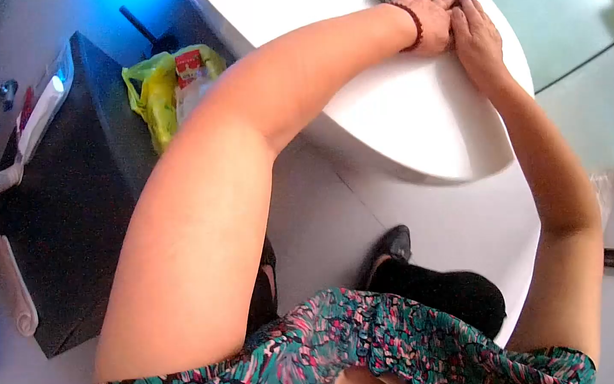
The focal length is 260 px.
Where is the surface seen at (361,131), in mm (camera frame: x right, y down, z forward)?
(57, -62, 265)

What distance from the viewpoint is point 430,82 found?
26.5cm

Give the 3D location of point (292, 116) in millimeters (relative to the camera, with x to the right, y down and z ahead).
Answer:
(-10, -54, 182)

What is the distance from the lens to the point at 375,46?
0.201 m

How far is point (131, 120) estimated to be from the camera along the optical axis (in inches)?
18.08

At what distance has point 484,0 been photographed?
26.4 cm

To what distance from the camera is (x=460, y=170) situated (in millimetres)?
273

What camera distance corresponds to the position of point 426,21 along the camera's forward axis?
22.0 centimetres

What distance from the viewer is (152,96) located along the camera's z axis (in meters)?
0.438

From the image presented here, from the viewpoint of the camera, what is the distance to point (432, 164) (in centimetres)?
26.9

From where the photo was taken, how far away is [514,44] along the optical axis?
260 millimetres
